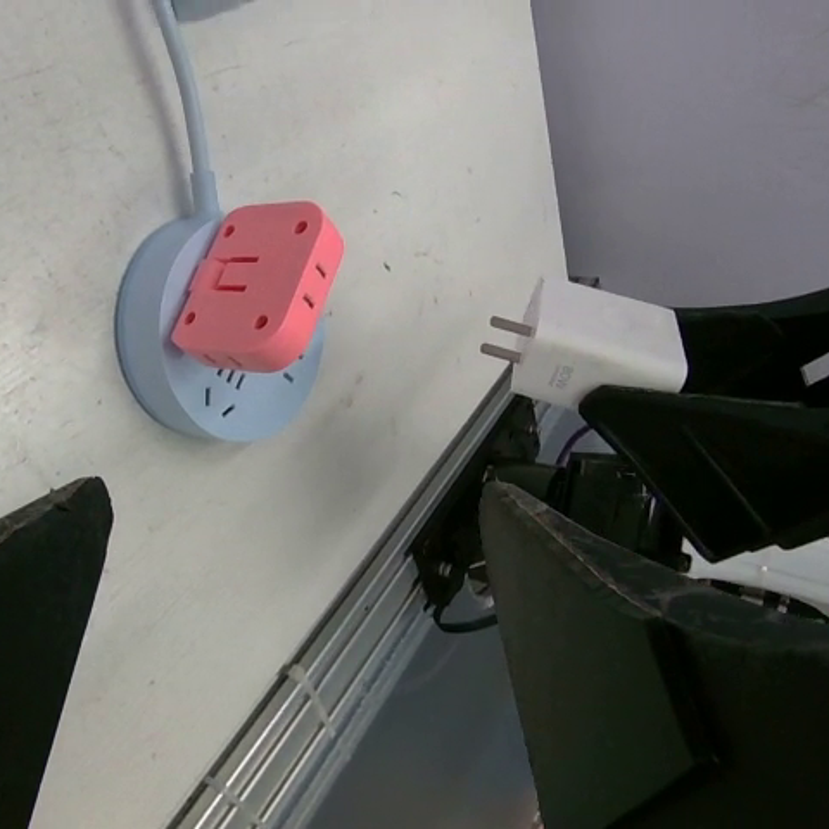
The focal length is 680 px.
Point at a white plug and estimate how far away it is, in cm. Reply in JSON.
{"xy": [584, 337], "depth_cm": 24.7}
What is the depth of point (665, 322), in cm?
26.7
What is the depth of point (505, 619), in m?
0.131
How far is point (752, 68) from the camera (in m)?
0.524
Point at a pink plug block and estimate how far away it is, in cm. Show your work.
Location: (258, 292)
Endpoints: (229, 367), (293, 202)
Size in pixels = √((293 − 229)² + (367 − 202)²) = 177 px
True size ≈ 6.7 cm
Distance from the camera = focal length × true size / size in pixels = 680 × 6.7 / 177 = 25.7 cm
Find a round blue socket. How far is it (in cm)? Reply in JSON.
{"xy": [194, 398], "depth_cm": 28.0}
